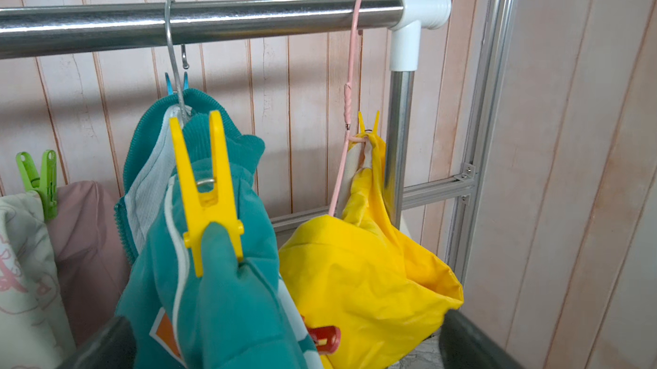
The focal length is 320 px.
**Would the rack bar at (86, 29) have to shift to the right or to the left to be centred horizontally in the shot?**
right

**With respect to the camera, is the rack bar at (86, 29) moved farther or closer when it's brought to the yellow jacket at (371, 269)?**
farther

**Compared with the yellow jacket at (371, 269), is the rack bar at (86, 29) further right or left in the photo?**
left

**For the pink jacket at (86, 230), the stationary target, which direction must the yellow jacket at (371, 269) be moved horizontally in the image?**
left

